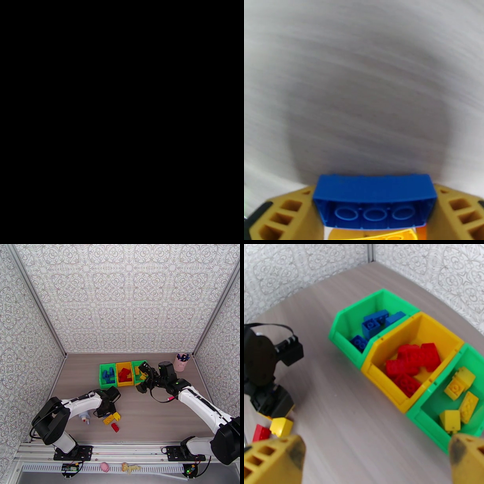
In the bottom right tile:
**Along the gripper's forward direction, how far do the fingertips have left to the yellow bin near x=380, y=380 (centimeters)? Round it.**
around 20 centimeters

